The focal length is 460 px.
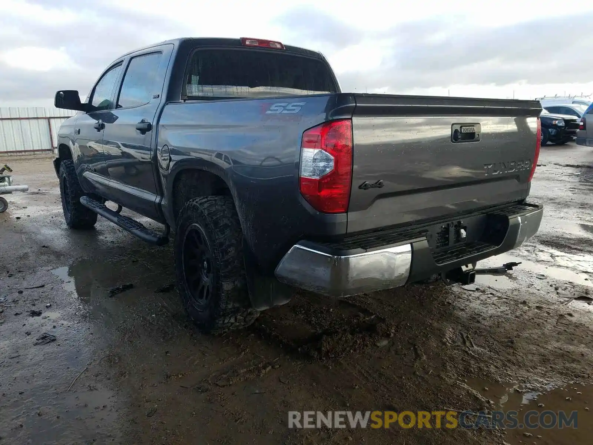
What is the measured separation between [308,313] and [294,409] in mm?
1099

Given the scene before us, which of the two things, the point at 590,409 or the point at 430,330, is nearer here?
the point at 590,409

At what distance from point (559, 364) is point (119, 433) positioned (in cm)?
242

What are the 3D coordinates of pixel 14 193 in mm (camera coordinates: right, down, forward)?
(-5738, -600, 9281)

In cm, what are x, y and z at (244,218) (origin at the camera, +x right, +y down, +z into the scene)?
(-30, -2, 261)

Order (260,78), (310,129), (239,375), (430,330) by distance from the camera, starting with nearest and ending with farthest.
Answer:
(310,129), (239,375), (430,330), (260,78)

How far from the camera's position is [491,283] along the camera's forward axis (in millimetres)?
3934

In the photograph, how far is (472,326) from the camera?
3.14 meters

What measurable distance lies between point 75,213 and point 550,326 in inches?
214

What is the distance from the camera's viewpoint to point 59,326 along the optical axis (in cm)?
330

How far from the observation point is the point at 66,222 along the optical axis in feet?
21.1

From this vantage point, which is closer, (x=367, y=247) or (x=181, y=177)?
(x=367, y=247)

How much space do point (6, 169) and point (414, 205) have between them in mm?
7700

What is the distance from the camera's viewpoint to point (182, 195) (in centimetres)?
337

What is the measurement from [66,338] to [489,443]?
2.68m

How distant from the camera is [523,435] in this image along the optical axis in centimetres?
211

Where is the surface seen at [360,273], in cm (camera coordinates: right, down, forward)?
(30, 24, 217)

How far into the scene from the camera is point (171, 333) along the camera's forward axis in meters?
3.14

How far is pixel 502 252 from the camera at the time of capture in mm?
2859

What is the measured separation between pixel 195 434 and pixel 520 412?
1.59 m

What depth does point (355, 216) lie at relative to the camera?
2254mm

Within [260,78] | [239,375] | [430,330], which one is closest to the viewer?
[239,375]
